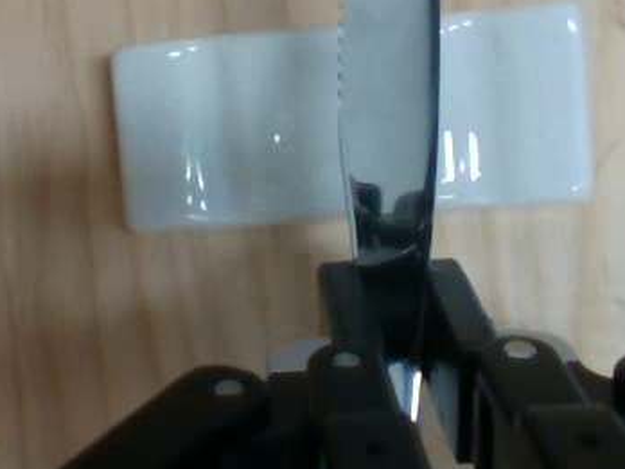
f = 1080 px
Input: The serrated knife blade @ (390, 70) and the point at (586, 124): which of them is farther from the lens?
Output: The point at (586, 124)
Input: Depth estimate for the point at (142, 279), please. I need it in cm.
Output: 25.4 cm
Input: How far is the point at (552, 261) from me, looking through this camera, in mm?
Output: 247 mm
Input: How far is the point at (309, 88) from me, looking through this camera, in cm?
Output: 23.6 cm
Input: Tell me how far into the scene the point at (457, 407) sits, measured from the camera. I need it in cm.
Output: 16.2 cm
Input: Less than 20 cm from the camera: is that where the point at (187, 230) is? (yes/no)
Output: No
